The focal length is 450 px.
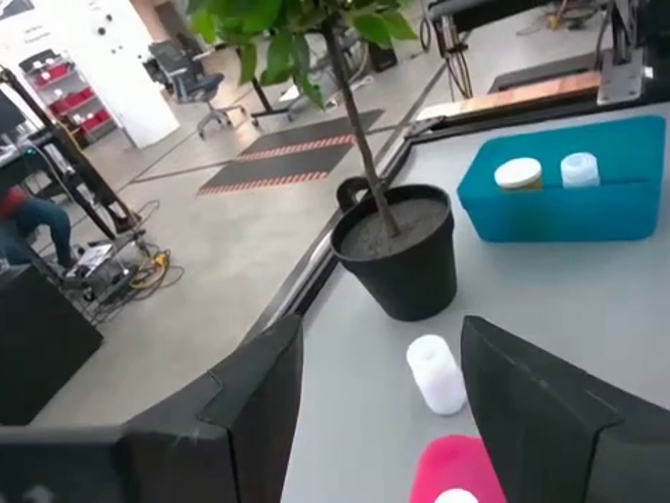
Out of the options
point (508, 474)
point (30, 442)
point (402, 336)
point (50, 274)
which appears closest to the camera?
point (30, 442)

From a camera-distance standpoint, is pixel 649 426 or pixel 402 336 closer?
pixel 649 426

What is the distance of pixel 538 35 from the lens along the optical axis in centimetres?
346.2

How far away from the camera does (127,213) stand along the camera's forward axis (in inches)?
143.28

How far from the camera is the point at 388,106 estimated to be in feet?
11.93

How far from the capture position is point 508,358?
0.08 meters

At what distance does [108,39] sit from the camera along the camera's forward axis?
4.93m

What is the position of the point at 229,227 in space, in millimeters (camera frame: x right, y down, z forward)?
(-713, -165, 3077)

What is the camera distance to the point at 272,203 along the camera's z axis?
310.8 cm

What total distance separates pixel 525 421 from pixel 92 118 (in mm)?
6291

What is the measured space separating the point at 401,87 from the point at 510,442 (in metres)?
4.13

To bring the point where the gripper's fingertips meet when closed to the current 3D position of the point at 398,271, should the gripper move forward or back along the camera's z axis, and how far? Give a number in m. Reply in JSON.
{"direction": "forward", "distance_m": 0.286}

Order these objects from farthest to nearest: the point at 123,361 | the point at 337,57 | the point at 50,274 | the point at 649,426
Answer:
the point at 50,274 > the point at 123,361 > the point at 337,57 > the point at 649,426

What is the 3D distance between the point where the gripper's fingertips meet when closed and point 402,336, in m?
0.34

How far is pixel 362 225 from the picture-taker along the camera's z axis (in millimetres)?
465

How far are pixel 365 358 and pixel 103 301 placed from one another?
9.419 feet

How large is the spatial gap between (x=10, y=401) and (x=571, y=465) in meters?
2.81

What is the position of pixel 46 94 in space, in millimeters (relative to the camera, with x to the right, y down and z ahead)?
(-3173, -1730, 4993)

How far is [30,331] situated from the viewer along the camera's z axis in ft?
7.44

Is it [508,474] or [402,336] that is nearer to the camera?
[508,474]

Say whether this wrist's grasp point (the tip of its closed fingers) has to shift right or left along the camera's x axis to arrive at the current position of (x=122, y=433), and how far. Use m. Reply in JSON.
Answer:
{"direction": "left", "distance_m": 0.029}

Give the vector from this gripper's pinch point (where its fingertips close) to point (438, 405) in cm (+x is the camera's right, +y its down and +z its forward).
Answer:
(6.9, 9.9, 23.7)

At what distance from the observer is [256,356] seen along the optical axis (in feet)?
0.27

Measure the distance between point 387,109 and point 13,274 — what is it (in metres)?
2.75

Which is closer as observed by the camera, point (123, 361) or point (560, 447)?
point (560, 447)

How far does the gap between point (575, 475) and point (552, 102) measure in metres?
0.74

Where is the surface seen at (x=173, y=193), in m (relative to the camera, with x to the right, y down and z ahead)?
(-1.485, -0.534, 4.188)
